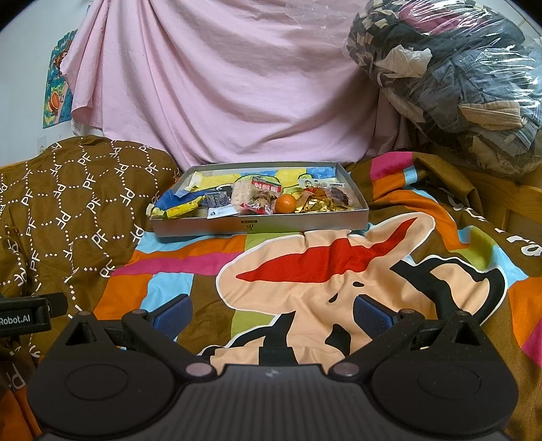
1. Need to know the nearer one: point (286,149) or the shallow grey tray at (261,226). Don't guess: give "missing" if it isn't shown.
the shallow grey tray at (261,226)
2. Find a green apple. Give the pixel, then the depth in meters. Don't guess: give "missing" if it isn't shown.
missing
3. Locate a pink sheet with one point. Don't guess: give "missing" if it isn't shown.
(220,85)
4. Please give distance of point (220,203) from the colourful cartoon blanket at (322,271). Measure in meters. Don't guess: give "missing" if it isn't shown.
0.193 m
